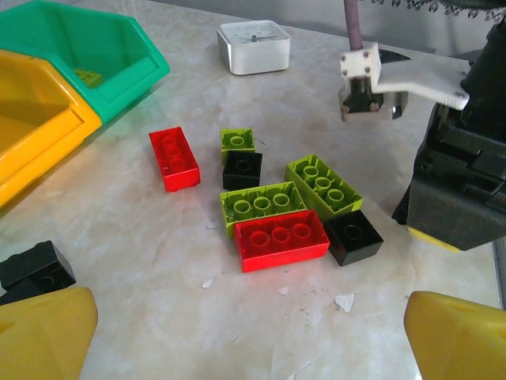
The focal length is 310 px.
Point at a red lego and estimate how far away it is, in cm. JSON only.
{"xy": [178, 165], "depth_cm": 27.7}
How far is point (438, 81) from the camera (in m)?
0.175
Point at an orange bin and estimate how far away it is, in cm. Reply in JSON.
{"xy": [64, 124], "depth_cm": 27.7}
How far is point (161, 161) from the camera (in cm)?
27.6
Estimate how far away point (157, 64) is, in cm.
36.7
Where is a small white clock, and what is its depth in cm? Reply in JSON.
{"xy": [254, 47], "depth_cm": 39.8}
